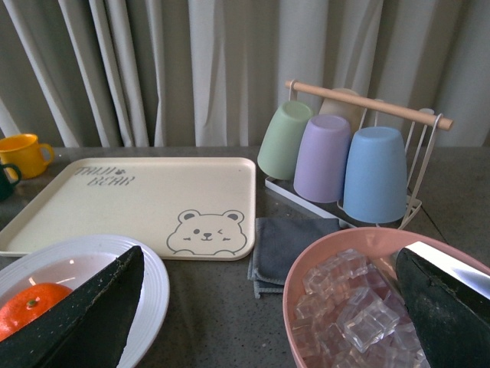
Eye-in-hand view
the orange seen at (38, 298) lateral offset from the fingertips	left 21 centimeters
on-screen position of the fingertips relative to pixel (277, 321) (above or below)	above
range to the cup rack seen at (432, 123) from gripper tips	35 centimeters
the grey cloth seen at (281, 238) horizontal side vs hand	right
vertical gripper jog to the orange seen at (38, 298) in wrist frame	down 17 centimeters
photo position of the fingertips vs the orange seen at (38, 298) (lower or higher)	higher
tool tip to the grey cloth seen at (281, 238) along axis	26 centimeters
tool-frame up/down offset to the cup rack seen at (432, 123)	down 4 centimeters
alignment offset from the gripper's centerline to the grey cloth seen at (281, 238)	right 4 centimeters, down 20 centimeters
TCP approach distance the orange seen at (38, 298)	12 centimeters
